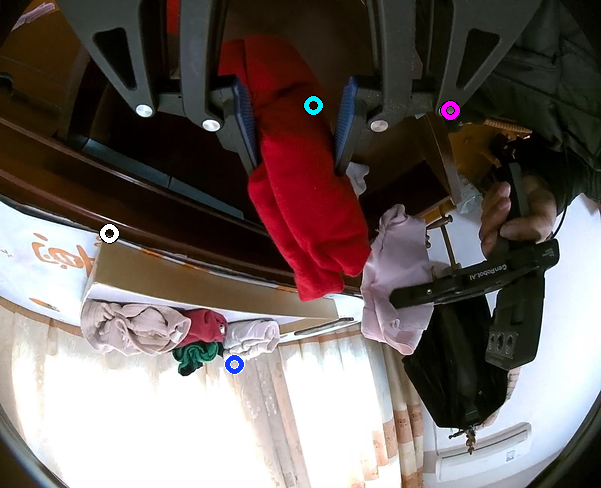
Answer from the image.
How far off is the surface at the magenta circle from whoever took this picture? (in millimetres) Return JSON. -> {"answer_mm": 62}
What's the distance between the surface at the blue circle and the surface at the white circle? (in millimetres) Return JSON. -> {"answer_mm": 719}
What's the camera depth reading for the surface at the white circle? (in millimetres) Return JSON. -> {"answer_mm": 109}
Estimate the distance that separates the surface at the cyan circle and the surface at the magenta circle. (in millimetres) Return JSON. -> {"answer_mm": 65}
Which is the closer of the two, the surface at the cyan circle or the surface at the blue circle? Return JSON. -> {"answer": "surface at the cyan circle"}
